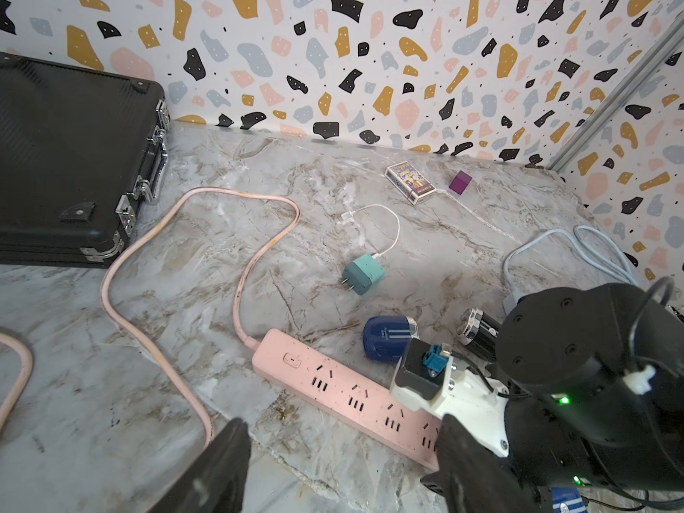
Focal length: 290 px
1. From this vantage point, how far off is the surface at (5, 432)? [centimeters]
23.3 cm.
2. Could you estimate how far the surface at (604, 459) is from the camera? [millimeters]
160 mm.
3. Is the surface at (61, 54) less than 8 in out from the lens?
No.
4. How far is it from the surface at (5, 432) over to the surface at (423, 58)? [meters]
0.720 m.
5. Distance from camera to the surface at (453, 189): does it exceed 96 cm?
No.
